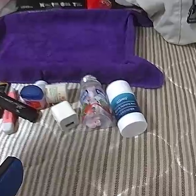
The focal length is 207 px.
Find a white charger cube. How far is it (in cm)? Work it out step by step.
Position in the image: (65, 119)
Edge pixels: (57, 104), (74, 128)
Span in pixels = √((74 − 57)² + (128 − 104)²) = 29 px
Real span ≈ 4.0 cm
Distance = focal length × real span ÷ span in pixels = 207 × 4.0 ÷ 29 = 28.6 cm
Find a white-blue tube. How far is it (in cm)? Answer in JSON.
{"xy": [126, 107], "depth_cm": 26.0}
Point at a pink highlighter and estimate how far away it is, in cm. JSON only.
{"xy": [9, 118], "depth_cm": 27.8}
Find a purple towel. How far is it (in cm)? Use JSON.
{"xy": [57, 42], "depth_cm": 41.1}
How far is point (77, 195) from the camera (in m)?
0.217
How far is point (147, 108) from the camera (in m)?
0.301
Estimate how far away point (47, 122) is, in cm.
28.6
